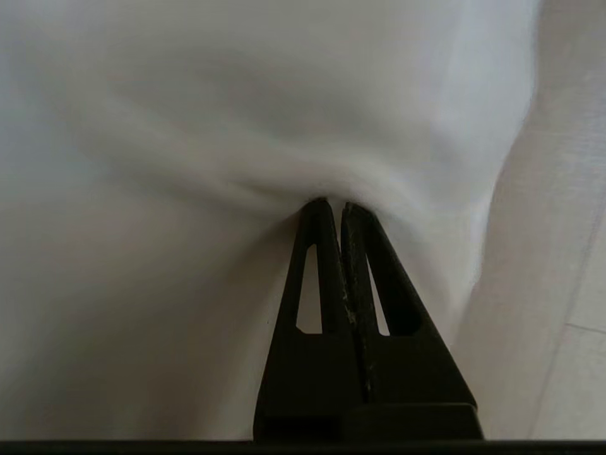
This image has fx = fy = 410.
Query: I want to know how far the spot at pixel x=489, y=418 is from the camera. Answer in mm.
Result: 581 millimetres
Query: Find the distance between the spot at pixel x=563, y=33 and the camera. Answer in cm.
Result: 45.0 centimetres
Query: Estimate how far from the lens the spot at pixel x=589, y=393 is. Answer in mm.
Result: 539 millimetres
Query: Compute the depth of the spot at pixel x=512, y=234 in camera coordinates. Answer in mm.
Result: 524 millimetres
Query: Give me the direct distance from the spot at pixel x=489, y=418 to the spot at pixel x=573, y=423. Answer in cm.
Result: 11.0 centimetres
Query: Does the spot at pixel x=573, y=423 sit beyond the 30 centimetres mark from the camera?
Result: Yes
